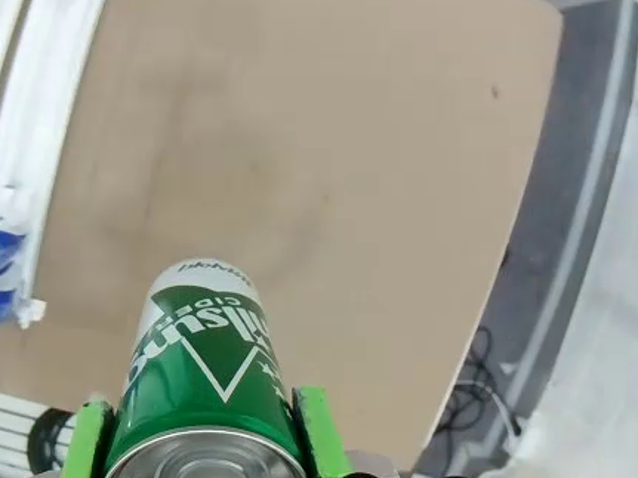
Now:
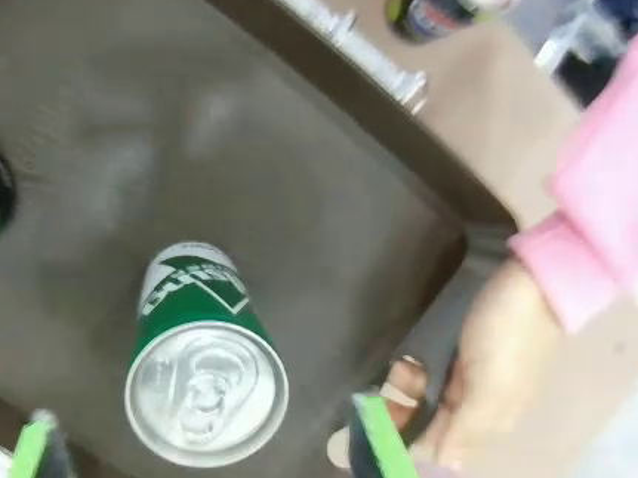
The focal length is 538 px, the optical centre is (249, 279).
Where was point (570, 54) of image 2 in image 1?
out of view
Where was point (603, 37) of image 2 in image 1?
out of view
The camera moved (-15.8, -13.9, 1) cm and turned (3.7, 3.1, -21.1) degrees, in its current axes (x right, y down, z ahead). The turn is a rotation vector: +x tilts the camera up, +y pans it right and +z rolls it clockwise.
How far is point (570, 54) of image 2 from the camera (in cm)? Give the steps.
Match in image 1: out of view, so can't triangulate
Depth: about 119.1 cm
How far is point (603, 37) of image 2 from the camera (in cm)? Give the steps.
Match in image 1: out of view, so can't triangulate
Depth: about 117.8 cm
